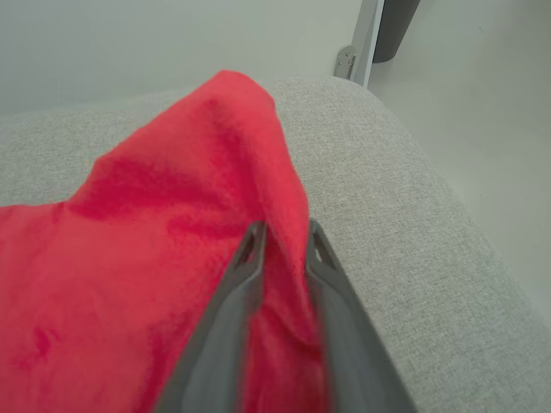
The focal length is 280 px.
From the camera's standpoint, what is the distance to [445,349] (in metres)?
0.142

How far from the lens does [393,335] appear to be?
142 millimetres

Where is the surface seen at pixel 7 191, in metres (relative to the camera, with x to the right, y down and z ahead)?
(-0.148, -0.008, 0.150)

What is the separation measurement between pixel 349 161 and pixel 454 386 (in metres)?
0.142

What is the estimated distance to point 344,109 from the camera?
9.20 inches

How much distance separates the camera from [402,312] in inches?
5.91

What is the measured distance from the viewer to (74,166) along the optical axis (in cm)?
16.2

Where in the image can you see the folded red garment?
(136, 241)

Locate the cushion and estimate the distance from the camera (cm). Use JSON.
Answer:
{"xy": [422, 241], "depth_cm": 17.7}

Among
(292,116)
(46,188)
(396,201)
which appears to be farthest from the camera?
(292,116)

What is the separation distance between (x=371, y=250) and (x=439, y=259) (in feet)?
0.141

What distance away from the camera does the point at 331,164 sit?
7.74 inches

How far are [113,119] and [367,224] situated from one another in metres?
0.180

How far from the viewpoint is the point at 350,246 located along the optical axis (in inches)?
6.47

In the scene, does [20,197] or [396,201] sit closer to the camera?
[20,197]

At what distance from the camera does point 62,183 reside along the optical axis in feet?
0.512

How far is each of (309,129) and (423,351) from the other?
156mm

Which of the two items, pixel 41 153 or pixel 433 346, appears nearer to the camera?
pixel 433 346

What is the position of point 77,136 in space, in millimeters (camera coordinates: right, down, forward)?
(-124, -44, 174)
